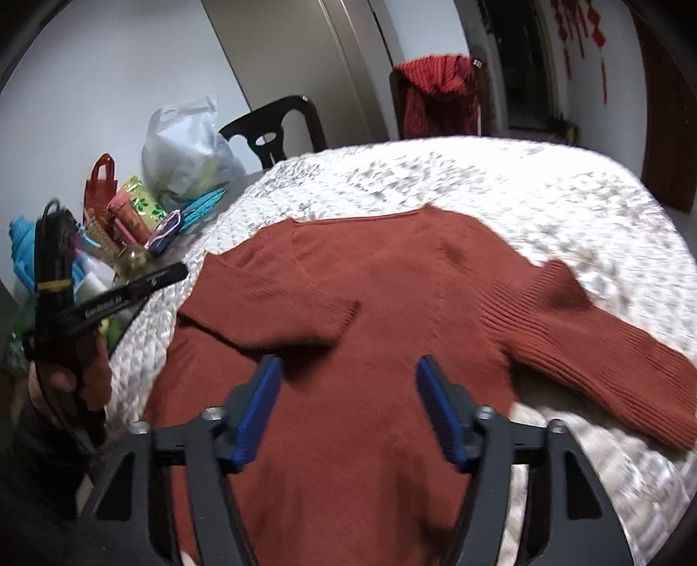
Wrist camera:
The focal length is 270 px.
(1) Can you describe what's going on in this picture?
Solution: A rust-red knit top is spread out on a white textured surface with one sleeve folded across it, while black and blue gripper jaws reach in from below and a hand holds another black device at the left.
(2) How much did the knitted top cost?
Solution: I can't tell its price from the photo.
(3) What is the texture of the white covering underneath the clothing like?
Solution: It has a bumpy, quilted-looking texture.
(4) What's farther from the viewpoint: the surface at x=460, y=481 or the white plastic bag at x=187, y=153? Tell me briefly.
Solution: Looks like the white plastic bag at x=187, y=153.
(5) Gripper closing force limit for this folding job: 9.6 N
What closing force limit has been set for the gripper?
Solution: The closing force limit is set to 9.6 N.
